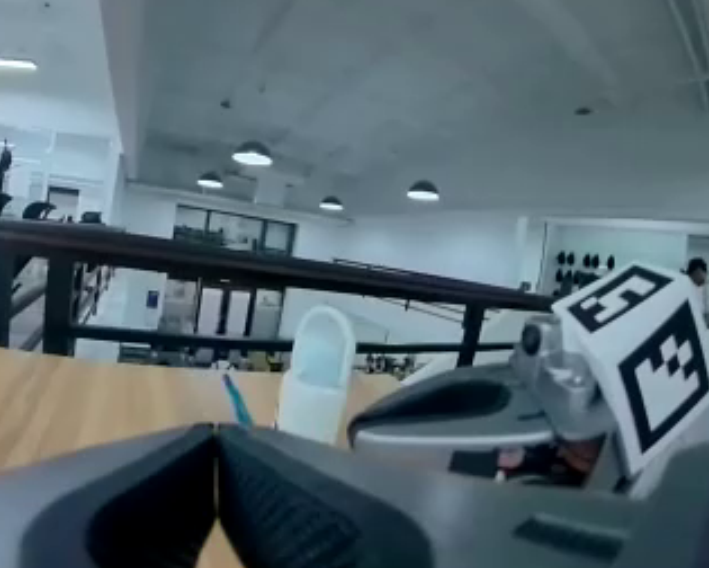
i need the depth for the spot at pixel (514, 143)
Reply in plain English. Seen from the camera, the spot at pixel (514, 143) lies at a depth of 508.1 centimeters.
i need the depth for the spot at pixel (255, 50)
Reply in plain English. Seen from the camera, the spot at pixel (255, 50) lies at a depth of 314.5 centimeters.
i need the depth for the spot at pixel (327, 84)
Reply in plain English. Seen from the camera, the spot at pixel (327, 84) lies at a depth of 392.5 centimeters.
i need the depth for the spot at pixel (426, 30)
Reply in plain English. Seen from the camera, the spot at pixel (426, 30) lies at a depth of 296.0 centimeters.
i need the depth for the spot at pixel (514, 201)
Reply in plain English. Seen from the camera, the spot at pixel (514, 201) lies at a depth of 530.4 centimeters.
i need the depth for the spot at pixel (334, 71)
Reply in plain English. Seen from the camera, the spot at pixel (334, 71) lies at a depth of 363.4 centimeters.
